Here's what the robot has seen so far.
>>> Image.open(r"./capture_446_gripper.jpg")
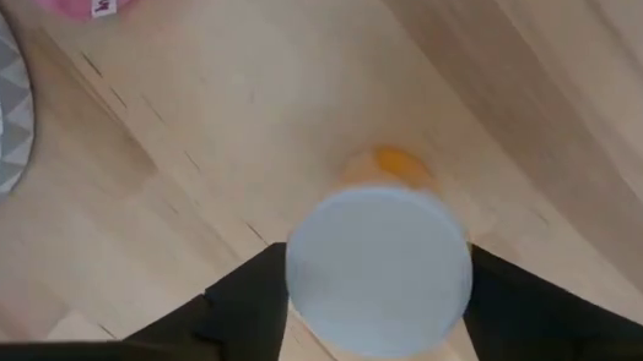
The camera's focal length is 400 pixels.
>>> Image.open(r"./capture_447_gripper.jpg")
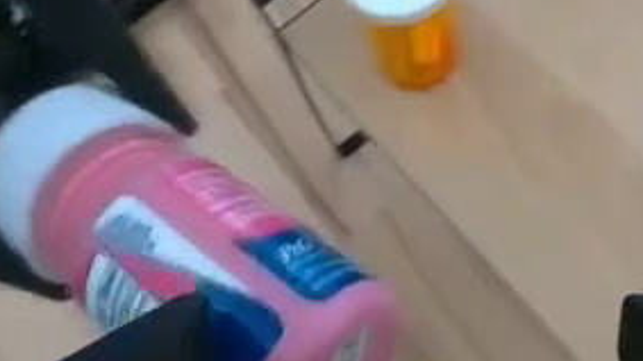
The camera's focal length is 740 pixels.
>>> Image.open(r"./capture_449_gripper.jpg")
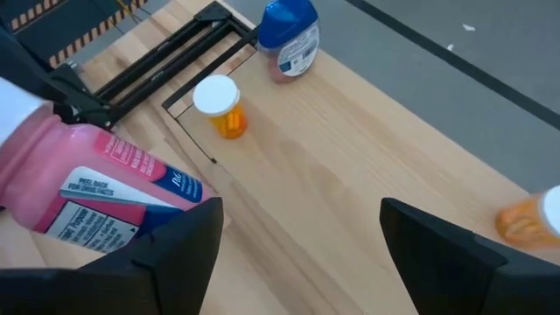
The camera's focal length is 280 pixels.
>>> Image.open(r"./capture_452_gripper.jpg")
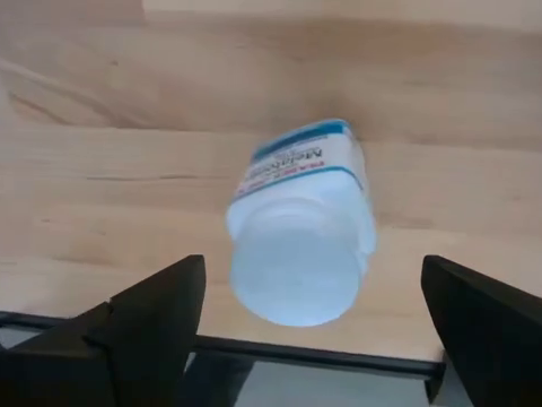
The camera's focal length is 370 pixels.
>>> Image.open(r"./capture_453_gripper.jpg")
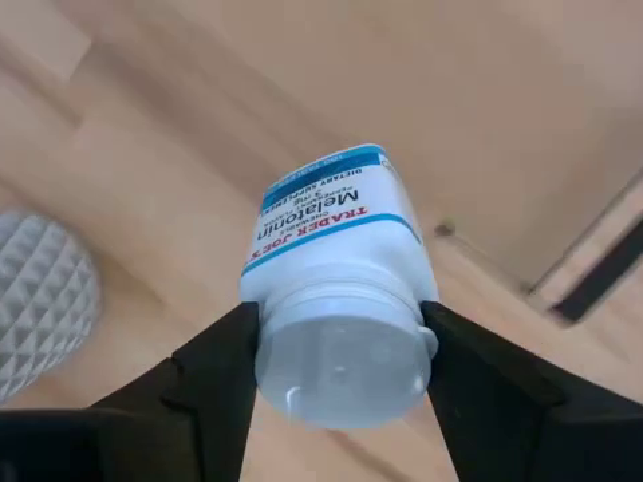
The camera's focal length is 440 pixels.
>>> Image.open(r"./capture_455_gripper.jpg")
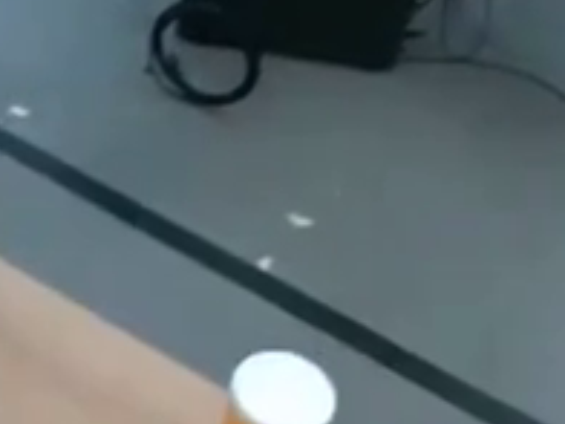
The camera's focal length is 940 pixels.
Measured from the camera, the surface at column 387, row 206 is two hundred twenty-four centimetres away.
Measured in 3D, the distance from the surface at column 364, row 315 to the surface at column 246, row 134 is sixty-one centimetres.
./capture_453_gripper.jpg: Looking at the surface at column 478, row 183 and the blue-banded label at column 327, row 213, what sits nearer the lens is the blue-banded label at column 327, row 213.
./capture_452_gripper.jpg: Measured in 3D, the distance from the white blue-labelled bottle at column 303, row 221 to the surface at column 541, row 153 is thirteen centimetres.
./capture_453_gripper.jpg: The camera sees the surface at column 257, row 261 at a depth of eleven centimetres.
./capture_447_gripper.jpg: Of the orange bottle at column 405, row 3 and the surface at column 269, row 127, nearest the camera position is the orange bottle at column 405, row 3.
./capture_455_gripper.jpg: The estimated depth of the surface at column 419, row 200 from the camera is two hundred twenty-eight centimetres.
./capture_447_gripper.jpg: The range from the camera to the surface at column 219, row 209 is twelve centimetres.
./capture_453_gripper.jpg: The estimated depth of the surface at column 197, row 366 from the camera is seven centimetres.
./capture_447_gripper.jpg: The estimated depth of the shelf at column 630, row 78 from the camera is thirty-two centimetres.
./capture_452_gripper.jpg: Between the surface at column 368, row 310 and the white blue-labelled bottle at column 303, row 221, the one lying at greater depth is the surface at column 368, row 310.
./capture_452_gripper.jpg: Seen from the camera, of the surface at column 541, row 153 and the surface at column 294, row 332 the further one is the surface at column 294, row 332.
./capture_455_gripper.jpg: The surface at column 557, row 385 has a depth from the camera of one hundred ninety-four centimetres.
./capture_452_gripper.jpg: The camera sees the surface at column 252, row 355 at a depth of twenty-six centimetres.
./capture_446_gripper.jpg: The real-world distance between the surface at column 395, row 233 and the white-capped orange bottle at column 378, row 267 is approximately one centimetre.
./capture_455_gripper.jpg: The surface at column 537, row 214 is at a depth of two hundred thirty-four centimetres.
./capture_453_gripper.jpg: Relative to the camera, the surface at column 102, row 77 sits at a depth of thirty-two centimetres.
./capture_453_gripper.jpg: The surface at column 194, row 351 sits eight centimetres from the camera.
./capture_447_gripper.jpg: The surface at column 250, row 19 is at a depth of fifty-seven centimetres.
